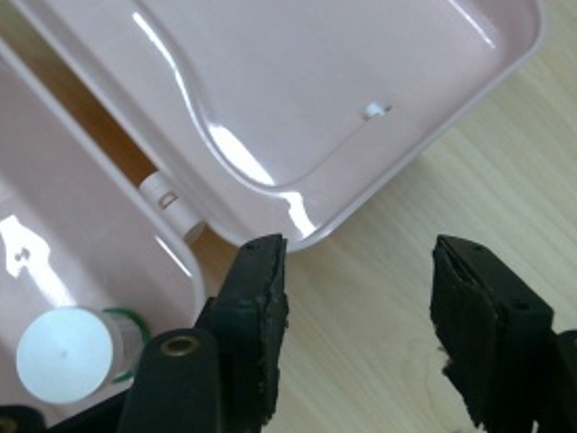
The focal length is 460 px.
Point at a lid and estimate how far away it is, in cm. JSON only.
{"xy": [281, 95], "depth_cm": 17.4}
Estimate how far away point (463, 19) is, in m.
0.194
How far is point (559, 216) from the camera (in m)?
0.274
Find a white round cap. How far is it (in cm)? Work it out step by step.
Pixel: (70, 348)
Edges: (17, 355), (113, 355)
Size in pixels = 113 − 17 = 96 px
Physical size ≈ 4.0 cm
Distance from the camera = focal length × physical size / size in pixels = 460 × 4.0 / 96 = 19.2 cm
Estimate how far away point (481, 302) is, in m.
0.077
